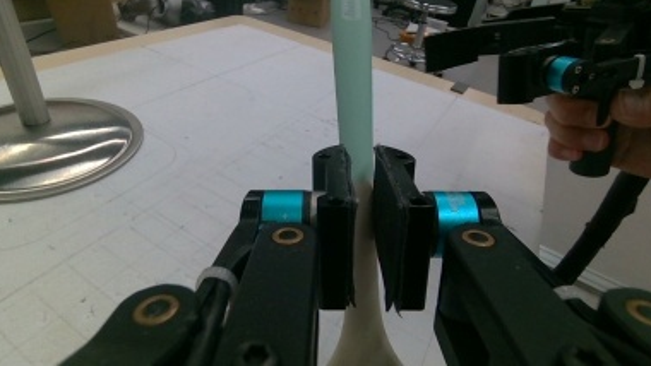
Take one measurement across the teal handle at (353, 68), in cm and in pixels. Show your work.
Real size ≈ 1.1 cm
Endpoints: (334, 69), (370, 68)
Size in the image = √((370 - 334)² + (69 - 68)²) = 36 px
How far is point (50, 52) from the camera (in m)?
1.857
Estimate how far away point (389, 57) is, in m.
2.282
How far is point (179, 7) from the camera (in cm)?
225.6
